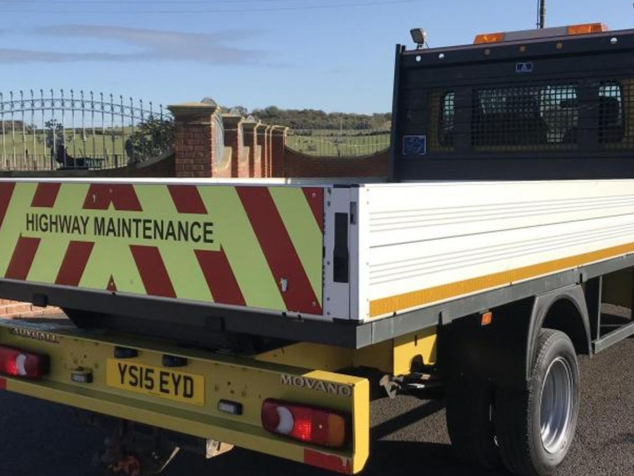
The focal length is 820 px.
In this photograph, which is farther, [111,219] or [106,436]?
[106,436]

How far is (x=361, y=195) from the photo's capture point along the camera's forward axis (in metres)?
2.83

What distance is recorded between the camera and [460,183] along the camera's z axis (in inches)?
131

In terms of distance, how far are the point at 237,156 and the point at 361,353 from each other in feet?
42.3

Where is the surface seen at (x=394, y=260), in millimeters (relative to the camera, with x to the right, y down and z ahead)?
(283, 82, 3002)

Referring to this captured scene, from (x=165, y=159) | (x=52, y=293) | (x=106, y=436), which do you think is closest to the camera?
(x=52, y=293)

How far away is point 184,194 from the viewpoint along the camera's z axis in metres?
3.38

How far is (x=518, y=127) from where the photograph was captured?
639 centimetres

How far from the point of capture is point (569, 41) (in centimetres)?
612

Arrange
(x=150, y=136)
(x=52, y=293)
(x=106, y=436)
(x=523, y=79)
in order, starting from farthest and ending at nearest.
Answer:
(x=150, y=136) → (x=523, y=79) → (x=106, y=436) → (x=52, y=293)

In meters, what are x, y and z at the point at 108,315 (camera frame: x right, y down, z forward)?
(-1.10, 0.41, 4.35)

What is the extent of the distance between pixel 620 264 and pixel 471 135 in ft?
6.29

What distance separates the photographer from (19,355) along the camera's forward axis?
14.0 feet

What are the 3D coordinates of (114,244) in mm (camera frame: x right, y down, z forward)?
(-900, 26, 3647)

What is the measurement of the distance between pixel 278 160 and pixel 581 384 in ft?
65.7

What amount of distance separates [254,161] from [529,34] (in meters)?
13.8

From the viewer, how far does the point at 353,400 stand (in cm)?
321

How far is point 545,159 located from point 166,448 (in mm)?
3764

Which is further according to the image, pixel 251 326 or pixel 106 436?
pixel 106 436

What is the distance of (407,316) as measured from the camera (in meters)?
3.12

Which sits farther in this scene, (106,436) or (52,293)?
(106,436)

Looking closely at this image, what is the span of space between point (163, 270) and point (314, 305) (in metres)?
0.81

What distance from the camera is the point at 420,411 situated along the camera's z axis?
557 cm
